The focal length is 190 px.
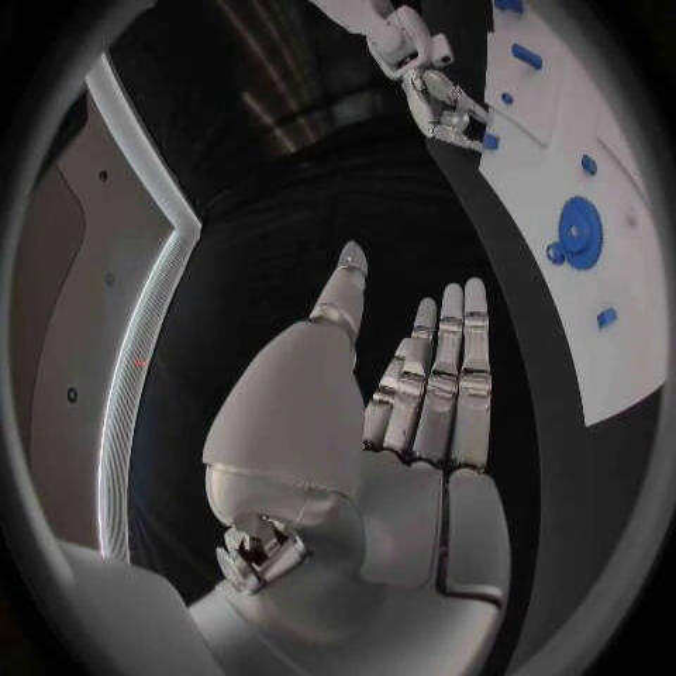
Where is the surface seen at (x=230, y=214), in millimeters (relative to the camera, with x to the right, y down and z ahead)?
(-897, -796, 1272)

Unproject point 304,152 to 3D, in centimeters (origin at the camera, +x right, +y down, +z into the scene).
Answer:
(-25.2, -101.4, 106.8)

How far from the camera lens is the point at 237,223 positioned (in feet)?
3.88

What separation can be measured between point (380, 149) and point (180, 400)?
1566 millimetres

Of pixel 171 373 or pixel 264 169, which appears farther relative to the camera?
pixel 264 169

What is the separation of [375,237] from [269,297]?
543 millimetres

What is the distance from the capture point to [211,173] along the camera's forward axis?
1.04 meters

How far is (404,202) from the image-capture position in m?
0.92

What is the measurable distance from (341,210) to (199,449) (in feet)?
3.86

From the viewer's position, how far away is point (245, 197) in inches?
48.27

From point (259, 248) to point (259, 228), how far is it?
171 millimetres

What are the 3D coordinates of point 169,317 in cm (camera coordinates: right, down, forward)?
(-113.4, -10.9, 95.9)

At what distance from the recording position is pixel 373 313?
0.70m

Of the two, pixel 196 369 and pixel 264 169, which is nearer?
pixel 196 369

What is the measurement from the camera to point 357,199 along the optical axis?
3.281 feet

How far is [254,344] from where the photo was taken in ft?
2.50

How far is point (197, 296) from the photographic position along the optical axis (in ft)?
3.16

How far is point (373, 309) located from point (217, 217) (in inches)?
58.58

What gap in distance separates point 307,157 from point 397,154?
0.61 meters

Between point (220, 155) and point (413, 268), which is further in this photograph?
point (220, 155)

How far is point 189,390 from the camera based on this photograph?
0.73m
